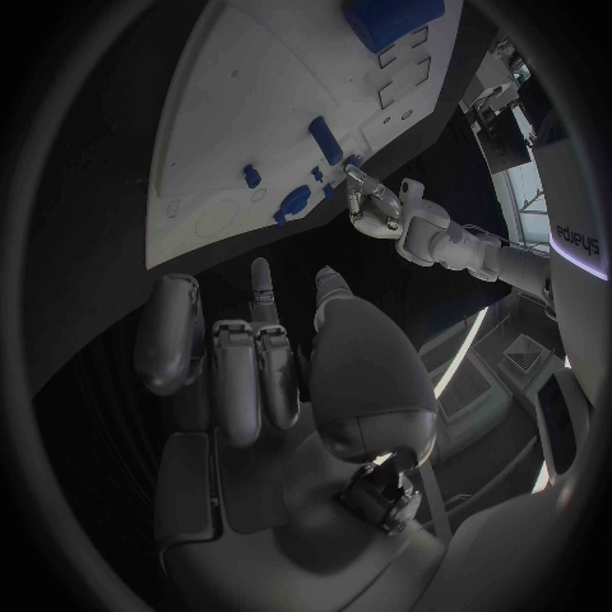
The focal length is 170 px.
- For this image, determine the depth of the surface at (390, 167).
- Somewhere near 48.0 centimeters.
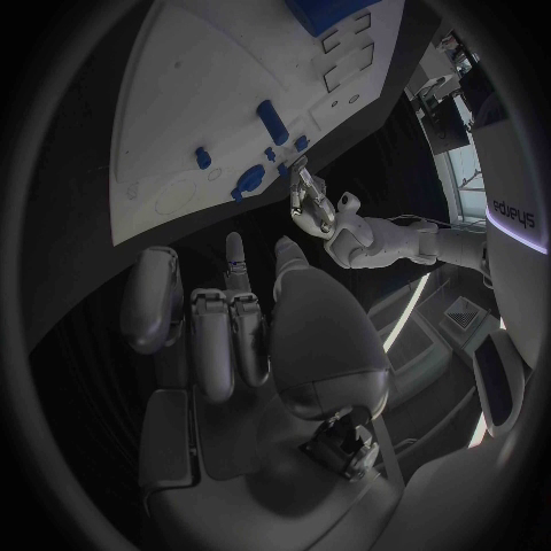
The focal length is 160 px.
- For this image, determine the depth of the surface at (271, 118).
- Somewhere near 11.6 centimeters.
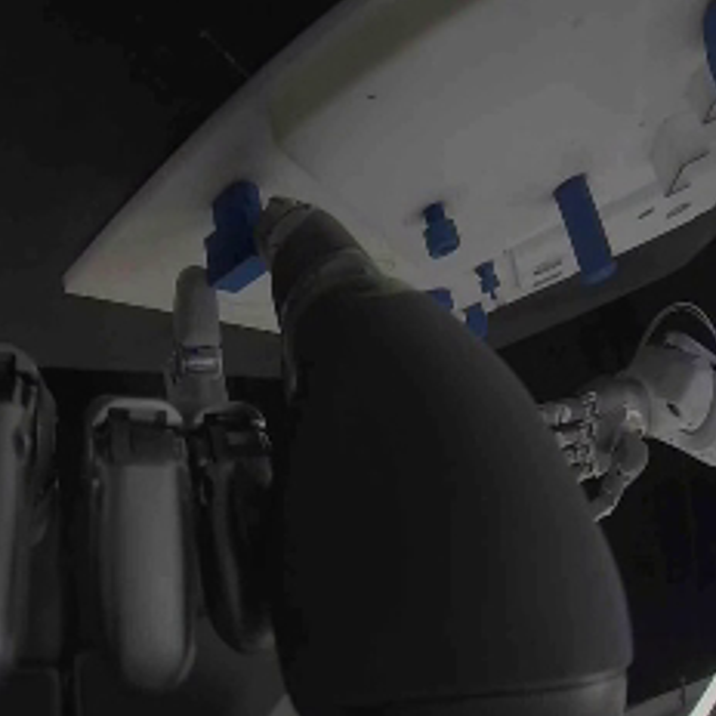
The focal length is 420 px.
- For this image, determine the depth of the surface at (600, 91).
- Somewhere near 11.8 centimeters.
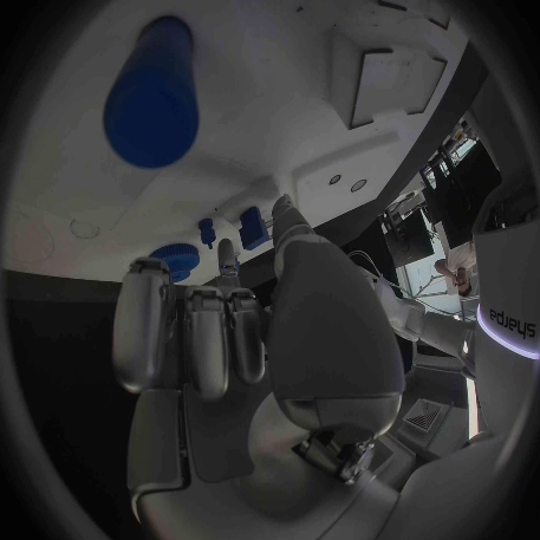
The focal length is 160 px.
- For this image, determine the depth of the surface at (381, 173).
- Somewhere near 15.8 centimeters.
